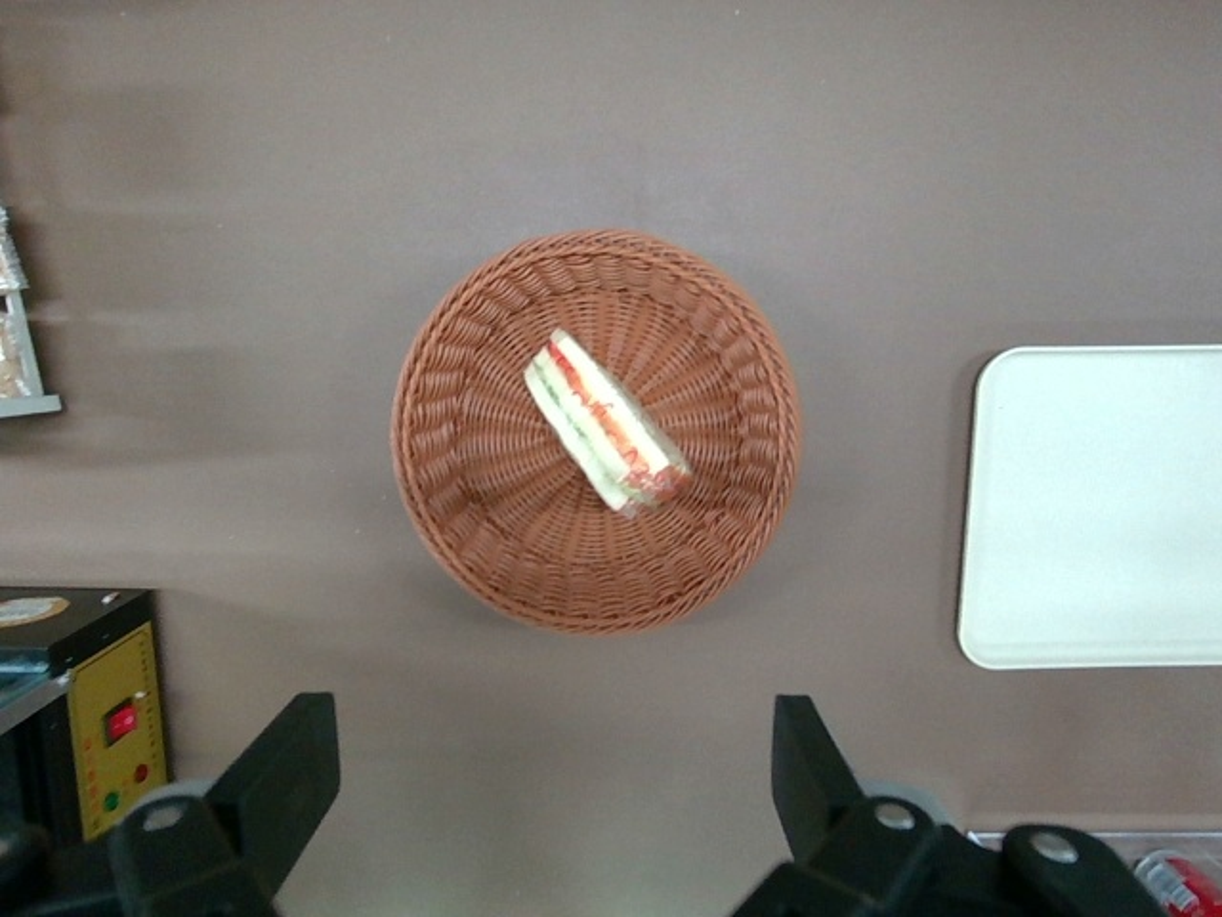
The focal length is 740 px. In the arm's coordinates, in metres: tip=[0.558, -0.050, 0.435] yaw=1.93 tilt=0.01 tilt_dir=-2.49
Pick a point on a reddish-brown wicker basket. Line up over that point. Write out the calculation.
Reddish-brown wicker basket: at (506, 511)
Going straight down, the gripper lands at: (596, 475)
Offset right in the image: about -0.074 m
Offset up in the image: about -0.045 m
Image right, in the arm's axes = (cos(yaw), sin(yaw)) = (cos(1.93), sin(1.93)) = (-0.352, 0.936)
Image up, in the arm's axes = (-sin(yaw), cos(yaw)) = (-0.936, -0.352)
Move = offset right * image right + offset up * image up = -0.074 * (-0.352, 0.936) + (-0.045) * (-0.936, -0.352) = (0.068, -0.053) m
Goal = tip + move = (0.558, -0.050) + (0.068, -0.053) = (0.626, -0.103) m
Distance to move = sqrt(0.068^2 + (-0.053)^2) = 0.086 m
Lined up to begin with (within 0.02 m)? 0.086 >= 0.02, so no
